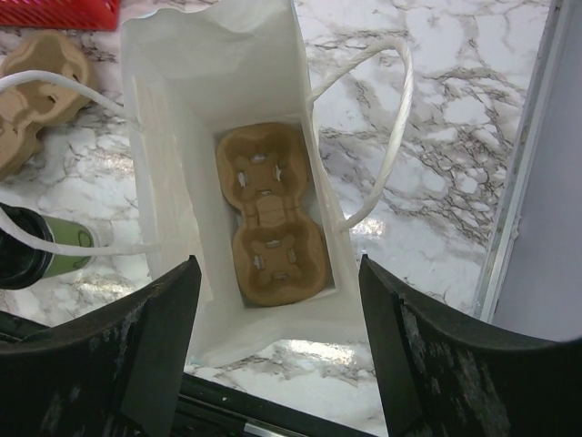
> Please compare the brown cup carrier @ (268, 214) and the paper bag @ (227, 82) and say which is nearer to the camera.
the paper bag
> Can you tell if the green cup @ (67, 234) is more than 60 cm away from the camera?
no
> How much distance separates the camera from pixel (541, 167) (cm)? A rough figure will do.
47 cm
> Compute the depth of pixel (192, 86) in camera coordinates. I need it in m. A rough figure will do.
0.30 m
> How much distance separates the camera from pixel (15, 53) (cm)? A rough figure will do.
45 cm
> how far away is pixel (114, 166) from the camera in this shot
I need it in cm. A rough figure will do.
49 cm
